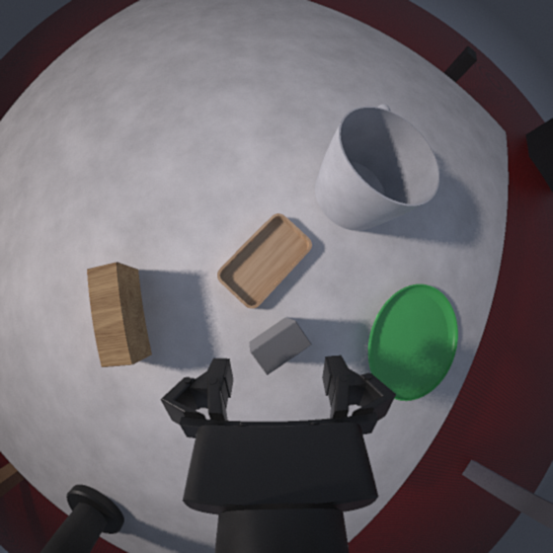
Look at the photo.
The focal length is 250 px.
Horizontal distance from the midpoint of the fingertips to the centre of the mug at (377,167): 190 millimeters
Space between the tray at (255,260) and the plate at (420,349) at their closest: 97 millimeters
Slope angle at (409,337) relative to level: 0°
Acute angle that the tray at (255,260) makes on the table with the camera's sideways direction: 47°
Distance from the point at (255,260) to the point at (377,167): 177 millimeters
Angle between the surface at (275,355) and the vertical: 90°
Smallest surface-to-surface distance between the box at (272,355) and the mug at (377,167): 107 millimeters
